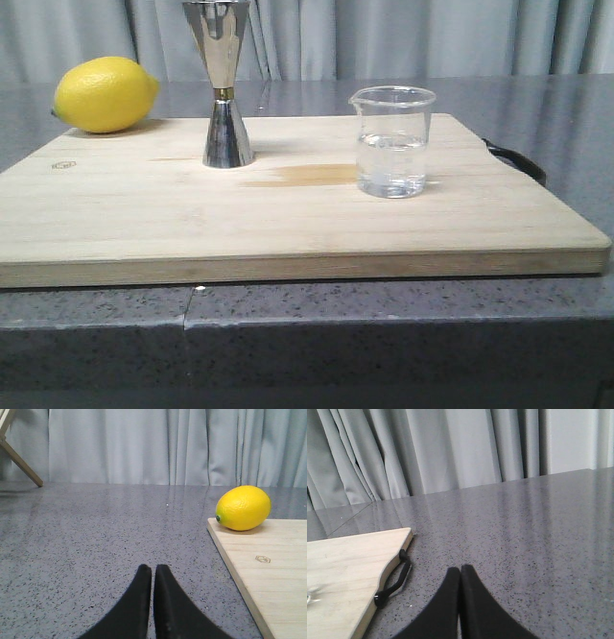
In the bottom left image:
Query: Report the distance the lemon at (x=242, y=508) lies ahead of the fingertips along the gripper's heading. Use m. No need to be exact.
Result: 0.22 m from the fingertips.
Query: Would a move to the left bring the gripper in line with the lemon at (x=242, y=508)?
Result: No.
